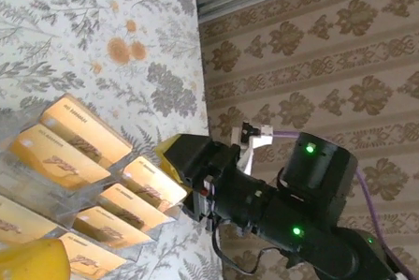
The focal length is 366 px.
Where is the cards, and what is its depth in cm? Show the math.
Location: (61, 166)
Edge pixels: (20, 135), (89, 183)
Apparent size = √((89 − 20)² + (183 − 135)²) = 84 px
Physical size ≈ 7.9 cm
Depth = focal length × physical size ÷ apparent size = 366 × 7.9 ÷ 84 = 34.4 cm
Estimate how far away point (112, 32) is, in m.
0.522
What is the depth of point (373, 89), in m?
0.609
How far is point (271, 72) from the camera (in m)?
0.705
